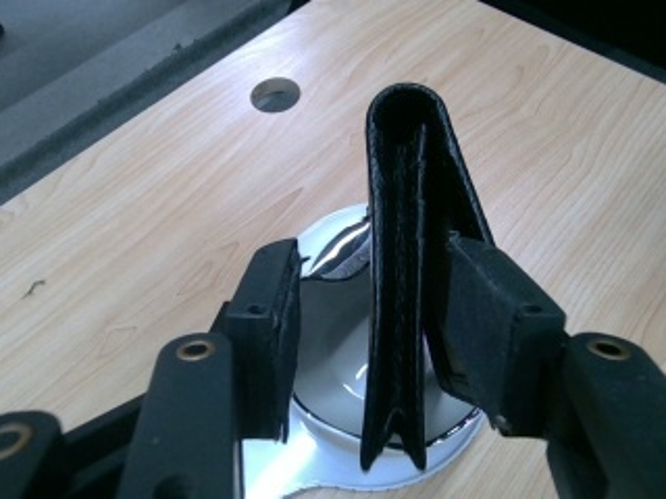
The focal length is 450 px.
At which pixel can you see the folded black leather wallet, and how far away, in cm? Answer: x=404, y=271, 10.6 cm
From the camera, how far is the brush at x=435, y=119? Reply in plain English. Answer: I can't answer that: there isn't a brush in the photo.
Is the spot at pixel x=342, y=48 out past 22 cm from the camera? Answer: yes
